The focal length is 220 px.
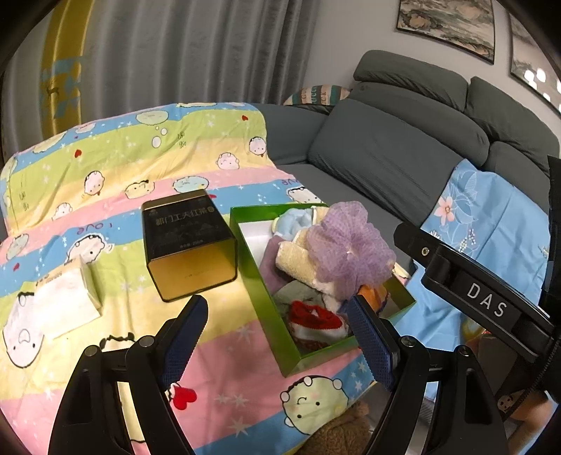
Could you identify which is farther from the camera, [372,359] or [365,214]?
[365,214]

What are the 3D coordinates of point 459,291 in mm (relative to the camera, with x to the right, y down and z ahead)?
(75, 21, 64)

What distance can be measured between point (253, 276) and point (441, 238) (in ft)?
2.039

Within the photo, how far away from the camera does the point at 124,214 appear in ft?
1.329

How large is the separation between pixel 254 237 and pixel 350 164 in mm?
522

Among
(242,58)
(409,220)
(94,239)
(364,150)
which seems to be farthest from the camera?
(242,58)

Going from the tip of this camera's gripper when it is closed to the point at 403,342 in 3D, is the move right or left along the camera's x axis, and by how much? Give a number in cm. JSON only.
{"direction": "right", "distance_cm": 5.1}

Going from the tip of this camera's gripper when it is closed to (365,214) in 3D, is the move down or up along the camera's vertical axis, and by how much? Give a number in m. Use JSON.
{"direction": "up", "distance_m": 0.069}

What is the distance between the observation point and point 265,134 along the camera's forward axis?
718 millimetres

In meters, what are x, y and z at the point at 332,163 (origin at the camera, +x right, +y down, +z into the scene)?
(0.209, -0.290, 0.777)

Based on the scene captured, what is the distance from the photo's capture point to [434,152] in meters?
0.569

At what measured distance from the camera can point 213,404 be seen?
18.2 cm

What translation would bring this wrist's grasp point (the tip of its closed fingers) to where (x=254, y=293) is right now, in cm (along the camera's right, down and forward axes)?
(-3.1, 3.8, 15.0)

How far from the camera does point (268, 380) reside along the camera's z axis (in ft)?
0.712

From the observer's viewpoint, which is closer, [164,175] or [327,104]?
[164,175]

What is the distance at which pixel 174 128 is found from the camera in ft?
1.795

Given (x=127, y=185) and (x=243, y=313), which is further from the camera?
(x=127, y=185)

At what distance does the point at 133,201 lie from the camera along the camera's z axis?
1.464ft

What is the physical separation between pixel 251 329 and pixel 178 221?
18.0 cm

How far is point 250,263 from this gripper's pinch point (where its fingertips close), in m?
0.150

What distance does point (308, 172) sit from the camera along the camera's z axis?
79.6 cm

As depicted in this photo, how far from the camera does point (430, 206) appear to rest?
0.558 m

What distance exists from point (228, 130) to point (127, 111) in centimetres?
57.8

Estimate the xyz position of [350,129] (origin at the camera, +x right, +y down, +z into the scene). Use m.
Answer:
(0.284, -0.434, 0.738)

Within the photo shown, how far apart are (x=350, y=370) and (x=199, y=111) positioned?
2.506 ft

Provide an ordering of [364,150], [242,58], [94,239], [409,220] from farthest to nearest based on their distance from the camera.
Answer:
[242,58], [364,150], [409,220], [94,239]

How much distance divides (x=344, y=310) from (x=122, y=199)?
552 millimetres
